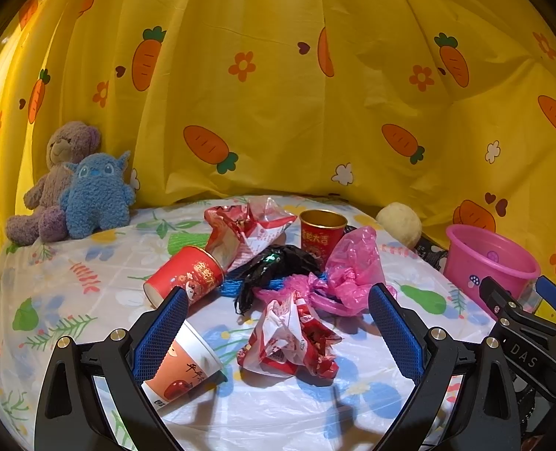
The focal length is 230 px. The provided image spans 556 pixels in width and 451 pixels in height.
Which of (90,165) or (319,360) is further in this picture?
(90,165)

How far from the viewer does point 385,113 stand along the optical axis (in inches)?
21.65

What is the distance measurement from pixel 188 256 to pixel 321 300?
169 mm

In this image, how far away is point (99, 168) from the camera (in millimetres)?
389

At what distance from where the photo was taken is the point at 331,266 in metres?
0.28

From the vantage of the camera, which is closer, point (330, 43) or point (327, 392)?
point (327, 392)

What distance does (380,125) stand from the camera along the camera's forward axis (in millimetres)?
572

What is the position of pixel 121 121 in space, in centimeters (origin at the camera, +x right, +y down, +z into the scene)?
(-40.1, -26.7, 42.7)

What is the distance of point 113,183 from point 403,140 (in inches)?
31.50

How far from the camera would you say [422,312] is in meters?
0.26

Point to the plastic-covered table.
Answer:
(281, 427)

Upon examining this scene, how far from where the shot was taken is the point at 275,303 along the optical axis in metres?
0.18

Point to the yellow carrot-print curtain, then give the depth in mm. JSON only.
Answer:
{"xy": [281, 102], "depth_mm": 458}

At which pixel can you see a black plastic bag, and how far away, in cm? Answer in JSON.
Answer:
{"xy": [274, 268], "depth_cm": 25.6}

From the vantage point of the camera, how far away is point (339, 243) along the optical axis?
0.883ft

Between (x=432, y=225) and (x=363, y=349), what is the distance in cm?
61.6

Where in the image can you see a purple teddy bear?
(56, 179)

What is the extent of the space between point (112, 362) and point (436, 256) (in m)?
0.74

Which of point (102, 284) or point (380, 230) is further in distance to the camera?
point (380, 230)

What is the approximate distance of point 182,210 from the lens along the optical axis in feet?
1.69

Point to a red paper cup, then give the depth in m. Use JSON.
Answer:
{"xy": [187, 277], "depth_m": 0.238}

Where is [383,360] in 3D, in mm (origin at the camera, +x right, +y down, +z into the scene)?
(114, 146, 192)

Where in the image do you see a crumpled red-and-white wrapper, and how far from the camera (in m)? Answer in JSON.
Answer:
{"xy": [290, 340], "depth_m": 0.160}
